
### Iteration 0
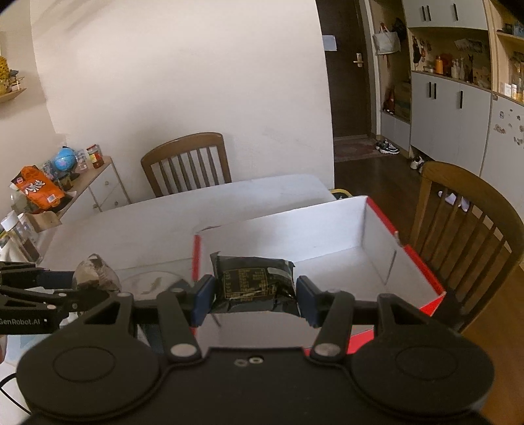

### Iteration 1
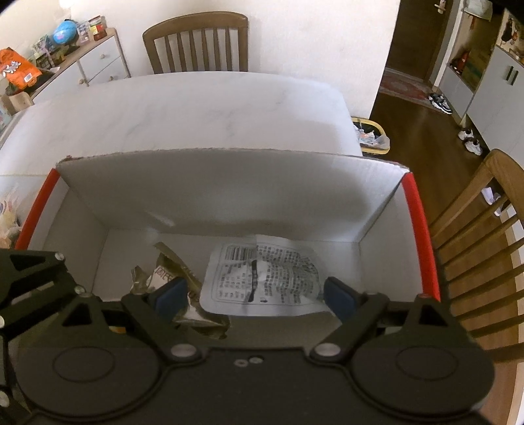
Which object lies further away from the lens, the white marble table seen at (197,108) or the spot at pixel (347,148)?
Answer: white marble table seen at (197,108)
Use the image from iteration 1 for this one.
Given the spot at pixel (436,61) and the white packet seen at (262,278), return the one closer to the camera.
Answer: white packet seen at (262,278)
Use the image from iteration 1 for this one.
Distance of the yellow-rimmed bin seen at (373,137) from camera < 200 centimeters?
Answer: Yes
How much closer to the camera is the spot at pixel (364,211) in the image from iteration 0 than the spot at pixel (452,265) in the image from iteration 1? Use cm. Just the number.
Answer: 11.8
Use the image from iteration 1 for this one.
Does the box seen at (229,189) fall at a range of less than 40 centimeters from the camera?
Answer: Yes
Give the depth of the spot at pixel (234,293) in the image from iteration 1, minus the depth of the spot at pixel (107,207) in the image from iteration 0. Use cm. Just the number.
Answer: -99.6
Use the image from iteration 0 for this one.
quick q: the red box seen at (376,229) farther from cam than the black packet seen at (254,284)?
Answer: Yes
